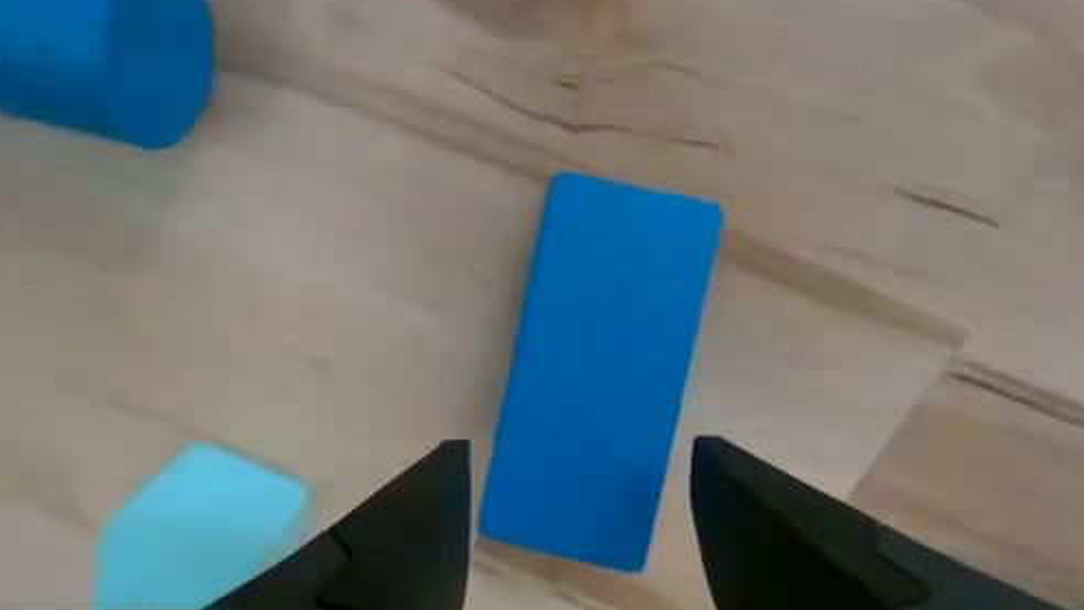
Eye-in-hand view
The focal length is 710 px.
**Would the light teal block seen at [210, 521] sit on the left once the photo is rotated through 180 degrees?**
no

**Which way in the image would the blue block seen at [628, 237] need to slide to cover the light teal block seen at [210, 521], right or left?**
left

